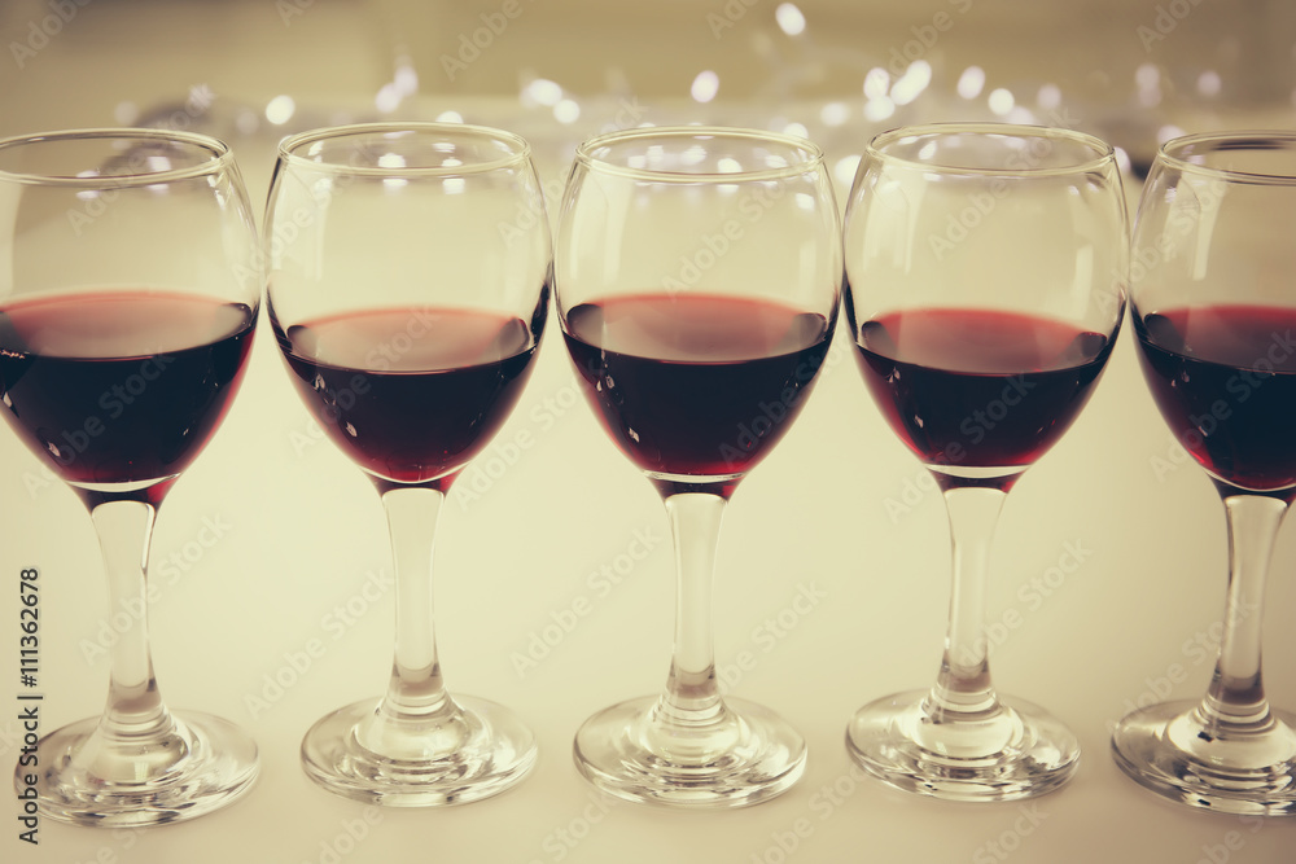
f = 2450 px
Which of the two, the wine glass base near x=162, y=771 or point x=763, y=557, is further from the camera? Point x=763, y=557
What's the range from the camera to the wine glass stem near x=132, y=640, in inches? Roughly 24.2 inches
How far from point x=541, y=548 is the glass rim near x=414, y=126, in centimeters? Roughly 16.3 centimeters
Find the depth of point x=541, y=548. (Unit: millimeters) Roughly 747 millimeters
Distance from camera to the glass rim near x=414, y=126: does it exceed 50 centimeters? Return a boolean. True
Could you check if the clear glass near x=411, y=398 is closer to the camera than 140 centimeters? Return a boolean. True
